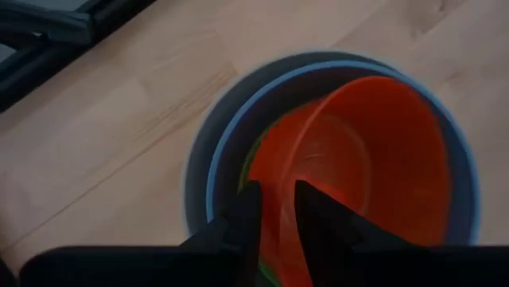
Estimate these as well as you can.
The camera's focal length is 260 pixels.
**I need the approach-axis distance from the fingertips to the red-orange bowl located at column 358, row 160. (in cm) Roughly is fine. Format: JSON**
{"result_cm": 5}

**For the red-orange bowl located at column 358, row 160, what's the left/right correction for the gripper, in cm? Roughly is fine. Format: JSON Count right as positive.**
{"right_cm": 5}

